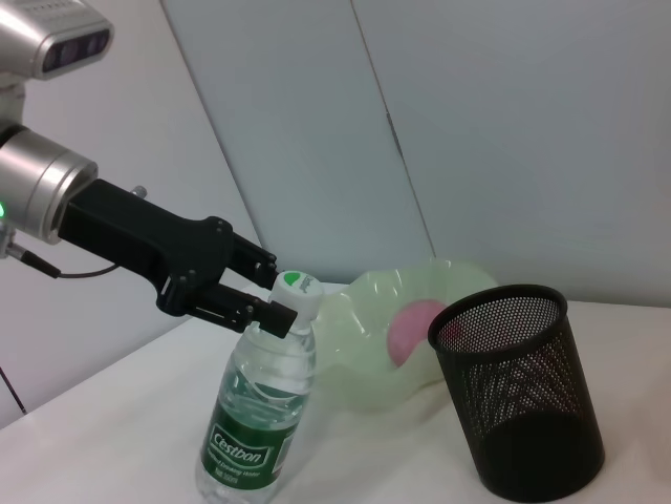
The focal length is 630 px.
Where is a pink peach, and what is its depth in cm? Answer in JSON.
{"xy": [414, 327], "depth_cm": 53.5}
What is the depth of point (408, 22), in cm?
58.8
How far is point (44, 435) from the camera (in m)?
0.726
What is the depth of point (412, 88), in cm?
62.2
